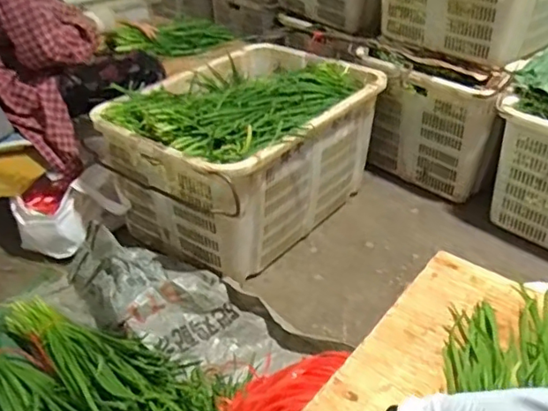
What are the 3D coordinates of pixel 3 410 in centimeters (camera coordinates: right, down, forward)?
(-47.3, 36.0, 99.6)

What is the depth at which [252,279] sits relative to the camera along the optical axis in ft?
4.50

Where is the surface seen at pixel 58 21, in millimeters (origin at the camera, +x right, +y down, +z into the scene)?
(-528, -451, 1396)

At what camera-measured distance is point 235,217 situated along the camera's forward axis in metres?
1.19

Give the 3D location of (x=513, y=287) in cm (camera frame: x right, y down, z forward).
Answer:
(33.6, 11.6, 80.7)

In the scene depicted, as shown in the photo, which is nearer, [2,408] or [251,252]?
[2,408]

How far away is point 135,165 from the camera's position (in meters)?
1.28

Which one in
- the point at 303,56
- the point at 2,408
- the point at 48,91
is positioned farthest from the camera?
the point at 303,56

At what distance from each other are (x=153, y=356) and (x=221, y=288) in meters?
0.24

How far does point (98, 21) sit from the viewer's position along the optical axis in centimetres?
158.8

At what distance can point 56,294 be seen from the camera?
1.31m

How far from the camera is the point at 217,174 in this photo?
1.13 metres

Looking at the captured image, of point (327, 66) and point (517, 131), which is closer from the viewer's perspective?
point (517, 131)

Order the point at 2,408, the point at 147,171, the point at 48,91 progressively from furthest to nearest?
the point at 48,91 → the point at 147,171 → the point at 2,408

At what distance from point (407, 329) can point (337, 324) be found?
0.55 m

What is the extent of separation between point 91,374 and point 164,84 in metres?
0.77

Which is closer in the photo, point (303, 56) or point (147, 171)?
point (147, 171)

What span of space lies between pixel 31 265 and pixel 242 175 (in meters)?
0.70

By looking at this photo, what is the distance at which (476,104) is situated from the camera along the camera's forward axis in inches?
57.01

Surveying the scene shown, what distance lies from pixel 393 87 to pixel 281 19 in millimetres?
578

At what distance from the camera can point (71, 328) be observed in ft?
3.75

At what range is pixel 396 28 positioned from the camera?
159.4cm

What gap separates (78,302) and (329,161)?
0.68 metres
